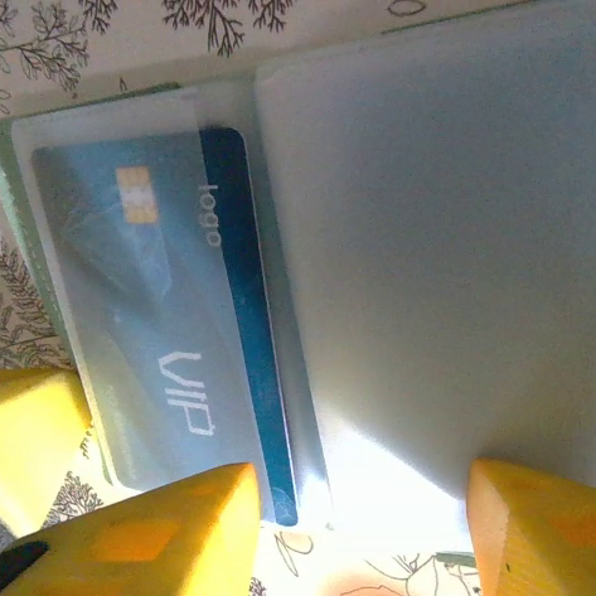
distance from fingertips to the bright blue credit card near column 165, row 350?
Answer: The bright blue credit card near column 165, row 350 is located 51 millimeters from the end effector's fingertips.
